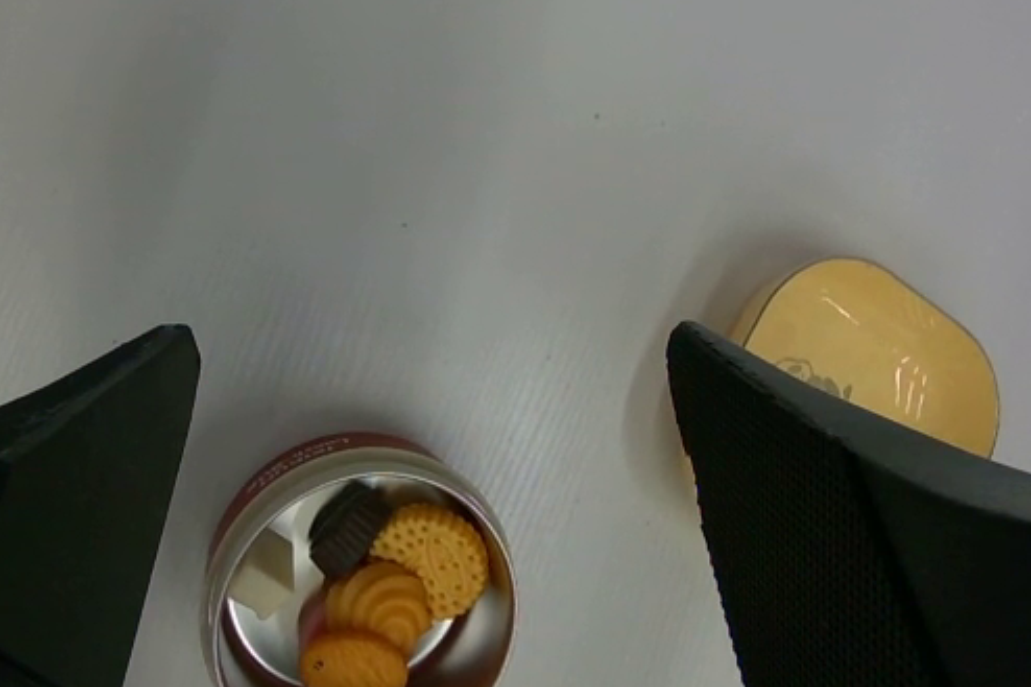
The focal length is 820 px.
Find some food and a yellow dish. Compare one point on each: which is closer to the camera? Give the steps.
Food: at (355, 671), depth ≈ 30.0 cm
Yellow dish: at (842, 326), depth ≈ 38.3 cm
Comparison: 30.0 < 38.3
Answer: food
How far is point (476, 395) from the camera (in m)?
0.351
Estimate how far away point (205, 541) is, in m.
0.324
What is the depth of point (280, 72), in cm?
33.0
